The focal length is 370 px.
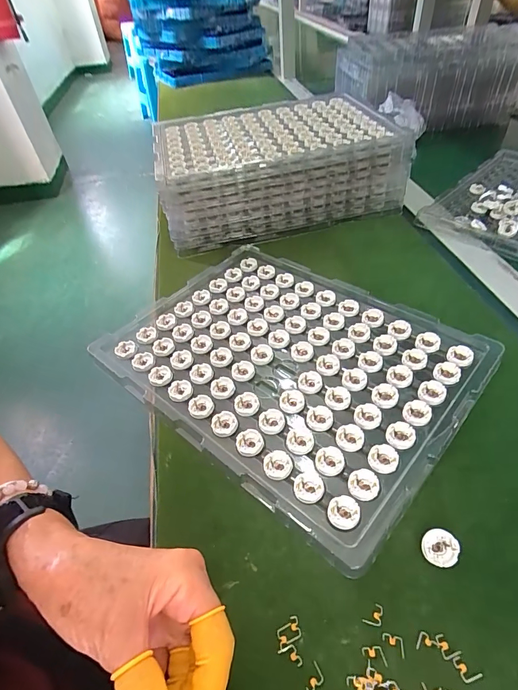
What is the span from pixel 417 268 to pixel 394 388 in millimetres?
223

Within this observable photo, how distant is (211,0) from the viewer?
1.271 meters

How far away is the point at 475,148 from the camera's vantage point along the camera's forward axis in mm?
884

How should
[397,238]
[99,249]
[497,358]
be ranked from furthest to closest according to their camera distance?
[99,249], [397,238], [497,358]

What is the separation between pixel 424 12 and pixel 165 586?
175.9cm

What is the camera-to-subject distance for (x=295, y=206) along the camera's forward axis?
0.545m

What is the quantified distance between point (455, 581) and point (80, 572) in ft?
0.754

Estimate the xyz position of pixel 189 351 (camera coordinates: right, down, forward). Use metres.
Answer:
(-0.074, 0.008, 0.403)

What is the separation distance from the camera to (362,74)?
83.6cm

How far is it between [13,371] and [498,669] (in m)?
1.876

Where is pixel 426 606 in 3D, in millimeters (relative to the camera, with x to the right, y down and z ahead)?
(107, 167, 219)

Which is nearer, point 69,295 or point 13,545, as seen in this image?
point 13,545

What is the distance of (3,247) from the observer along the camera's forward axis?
2.189 metres

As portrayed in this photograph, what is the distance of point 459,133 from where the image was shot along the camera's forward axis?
0.863m

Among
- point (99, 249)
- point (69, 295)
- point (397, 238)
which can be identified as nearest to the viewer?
point (397, 238)

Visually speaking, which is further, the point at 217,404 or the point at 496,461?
the point at 217,404

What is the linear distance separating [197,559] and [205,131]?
0.626m

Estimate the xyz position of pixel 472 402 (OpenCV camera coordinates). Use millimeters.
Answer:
(188, 51, 314)

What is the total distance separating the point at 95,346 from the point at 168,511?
0.206 metres

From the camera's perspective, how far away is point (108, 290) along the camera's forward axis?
5.754ft

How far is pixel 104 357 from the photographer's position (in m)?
0.405

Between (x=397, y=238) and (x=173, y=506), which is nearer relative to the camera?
(x=173, y=506)

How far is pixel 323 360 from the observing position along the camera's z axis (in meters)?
0.368
